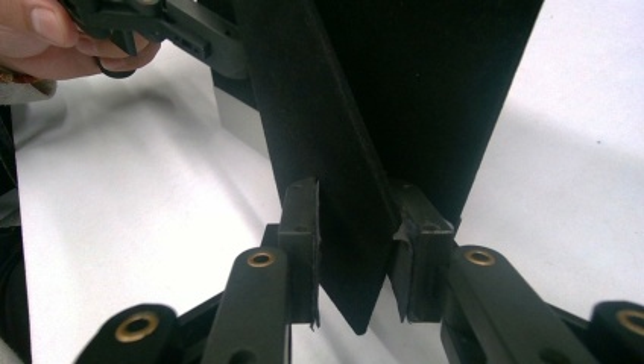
The distance between the lens and the spot at [309, 161] is 9.5 centimetres.
The estimated depth of the spot at [451, 87] from the camera is 7.9 centimetres.
From the spot at [547, 40] to the spot at [451, 87] it is 18.2 centimetres.
Measured from the camera, the spot at [445, 153] is 8.7 centimetres away.
The camera sees the spot at [547, 40] at a depth of 20.6 centimetres.
In this image, the depth of the spot at [183, 190] is roughly 18.7 centimetres.
The estimated depth of the spot at [632, 243] from the camera is 12.4 centimetres.
